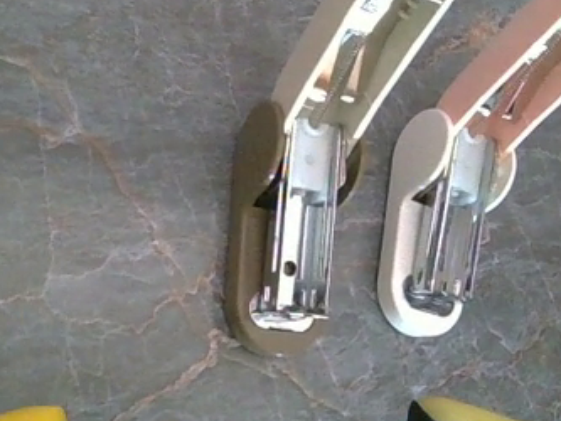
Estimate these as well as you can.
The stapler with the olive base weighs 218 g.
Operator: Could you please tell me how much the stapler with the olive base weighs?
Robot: 218 g
Operator: Give the depth of the spot at pixel (176, 248) relative to the camera. Answer in mm.
Robot: Estimated at 174 mm.
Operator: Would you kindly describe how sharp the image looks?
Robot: The image is somewhat soft and low in resolution, though the main objects are still clear.
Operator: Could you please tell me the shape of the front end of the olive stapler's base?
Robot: Rounded
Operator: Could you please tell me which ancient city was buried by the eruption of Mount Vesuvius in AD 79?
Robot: The Roman city of Pompeii was buried by that eruption.
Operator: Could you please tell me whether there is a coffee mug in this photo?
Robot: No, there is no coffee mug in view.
Operator: Measure how far the pink stapler seen at (489, 149) and the spot at pixel (246, 219) are from each other. Answer in mm.
Robot: Close to 80 mm.
Operator: What is the direct line distance between the olive stapler seen at (312, 175) and the spot at pixel (219, 132) in mm?
Robot: That's roughly 31 mm.
